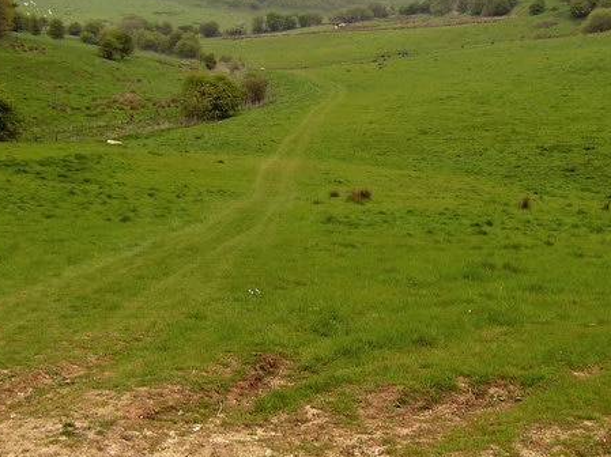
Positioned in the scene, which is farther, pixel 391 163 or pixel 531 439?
pixel 391 163

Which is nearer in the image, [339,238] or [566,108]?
[339,238]

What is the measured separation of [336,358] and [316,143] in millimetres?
39627

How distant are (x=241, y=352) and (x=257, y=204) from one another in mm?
18328

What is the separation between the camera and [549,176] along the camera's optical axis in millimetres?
42224

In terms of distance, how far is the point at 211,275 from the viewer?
70.8ft

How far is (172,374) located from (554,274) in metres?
13.9

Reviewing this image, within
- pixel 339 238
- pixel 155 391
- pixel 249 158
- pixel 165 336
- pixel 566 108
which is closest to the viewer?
pixel 155 391

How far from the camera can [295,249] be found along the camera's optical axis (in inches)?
970

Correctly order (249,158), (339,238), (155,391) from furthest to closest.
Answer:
1. (249,158)
2. (339,238)
3. (155,391)

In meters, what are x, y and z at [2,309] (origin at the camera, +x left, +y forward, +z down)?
(8.86, 17.53, 2.36)

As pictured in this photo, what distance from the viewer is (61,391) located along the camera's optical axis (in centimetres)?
1317

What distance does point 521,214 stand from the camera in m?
31.7

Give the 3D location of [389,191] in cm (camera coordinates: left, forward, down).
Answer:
(-521, 3758, -234)

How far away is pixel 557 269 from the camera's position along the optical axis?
21.8 meters

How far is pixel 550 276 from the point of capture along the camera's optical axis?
68.9 ft

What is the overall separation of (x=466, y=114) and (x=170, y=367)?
5065 centimetres

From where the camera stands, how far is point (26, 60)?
7646cm

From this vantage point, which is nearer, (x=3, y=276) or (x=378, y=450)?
(x=378, y=450)

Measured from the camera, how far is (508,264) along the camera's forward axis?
22.2 meters

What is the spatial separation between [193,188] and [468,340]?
23.0m

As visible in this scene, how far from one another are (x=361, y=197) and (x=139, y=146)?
26759mm

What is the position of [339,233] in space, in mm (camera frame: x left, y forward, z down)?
(-1515, 27205, 199)
